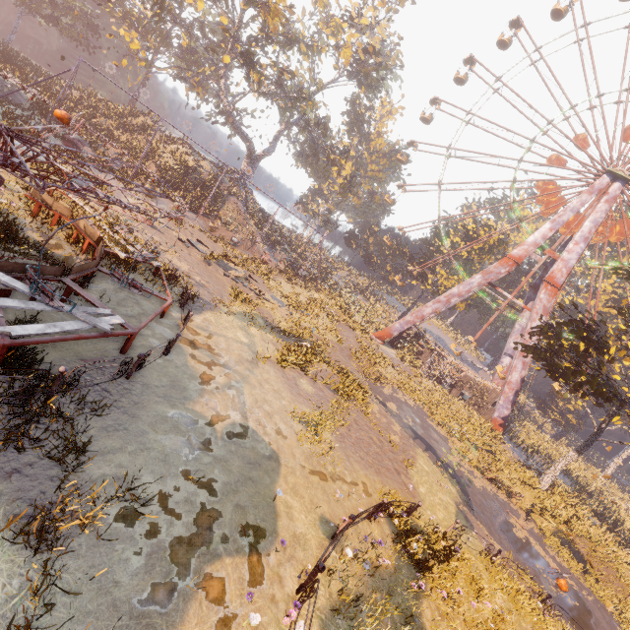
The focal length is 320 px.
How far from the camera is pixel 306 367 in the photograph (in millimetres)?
15805

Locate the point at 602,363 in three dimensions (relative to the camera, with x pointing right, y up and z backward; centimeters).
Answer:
(1708, -289, -1869)

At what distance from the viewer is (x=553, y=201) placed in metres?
33.6

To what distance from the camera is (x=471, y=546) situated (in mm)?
12078

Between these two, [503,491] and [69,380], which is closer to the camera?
[69,380]

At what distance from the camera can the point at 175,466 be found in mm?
7562

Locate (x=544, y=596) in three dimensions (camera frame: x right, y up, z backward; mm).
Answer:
(9583, -11717, -13133)

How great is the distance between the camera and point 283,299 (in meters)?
26.8

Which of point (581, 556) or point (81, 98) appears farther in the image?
point (81, 98)

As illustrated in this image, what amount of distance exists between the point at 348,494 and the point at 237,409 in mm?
4635

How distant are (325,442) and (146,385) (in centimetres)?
681

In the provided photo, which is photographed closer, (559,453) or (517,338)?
(517,338)

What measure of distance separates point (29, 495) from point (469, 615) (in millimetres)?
11798

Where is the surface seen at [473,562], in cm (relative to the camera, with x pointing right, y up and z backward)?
(550, -856, -1089)

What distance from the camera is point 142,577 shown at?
17.8 ft

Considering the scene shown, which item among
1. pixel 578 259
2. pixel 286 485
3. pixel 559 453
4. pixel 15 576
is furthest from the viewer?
pixel 559 453

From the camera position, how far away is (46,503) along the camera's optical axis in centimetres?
546

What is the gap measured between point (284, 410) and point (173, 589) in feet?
22.2

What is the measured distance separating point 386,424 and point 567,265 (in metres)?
27.2

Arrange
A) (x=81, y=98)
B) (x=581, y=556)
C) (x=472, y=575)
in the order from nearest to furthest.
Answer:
(x=472, y=575), (x=581, y=556), (x=81, y=98)

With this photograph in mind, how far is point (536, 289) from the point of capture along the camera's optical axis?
120 ft

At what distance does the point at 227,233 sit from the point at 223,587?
33738mm

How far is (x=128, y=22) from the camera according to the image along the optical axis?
44.7 m
